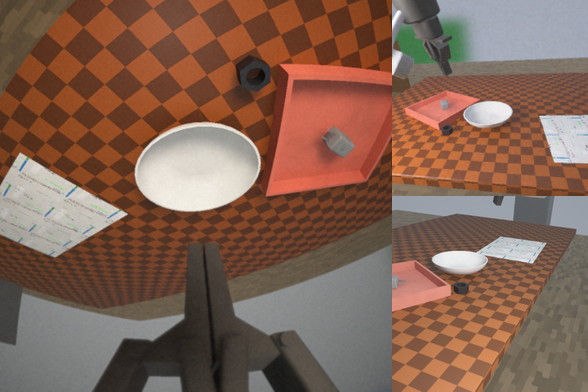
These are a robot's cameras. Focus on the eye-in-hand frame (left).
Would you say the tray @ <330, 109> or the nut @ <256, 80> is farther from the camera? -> It would be the tray.
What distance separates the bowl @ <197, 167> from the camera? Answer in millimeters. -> It's about 338 millimeters away.
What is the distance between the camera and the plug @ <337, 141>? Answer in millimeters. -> Its depth is about 288 millimeters.
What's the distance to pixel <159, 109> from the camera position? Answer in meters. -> About 0.261 meters.
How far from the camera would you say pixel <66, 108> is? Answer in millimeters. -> Pixel <66, 108> sits about 239 millimeters away.
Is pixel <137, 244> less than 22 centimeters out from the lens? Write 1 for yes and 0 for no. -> 0
